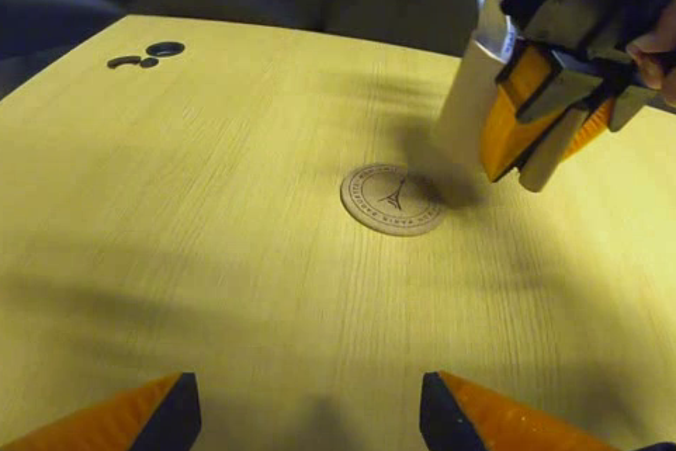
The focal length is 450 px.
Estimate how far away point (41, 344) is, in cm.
21.7
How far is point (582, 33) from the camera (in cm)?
18.9
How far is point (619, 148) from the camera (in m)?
0.520
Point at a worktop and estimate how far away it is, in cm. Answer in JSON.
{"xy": [149, 231], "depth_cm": 30.3}
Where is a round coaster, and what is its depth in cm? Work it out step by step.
Location: (394, 198)
Endpoints: (345, 178), (439, 222)
Span in pixels = √((439 − 345)² + (222 − 178)²) = 104 px
Actual span ≈ 8.9 cm
Depth = focal length × actual span / span in pixels = 450 × 8.9 / 104 = 38.5 cm
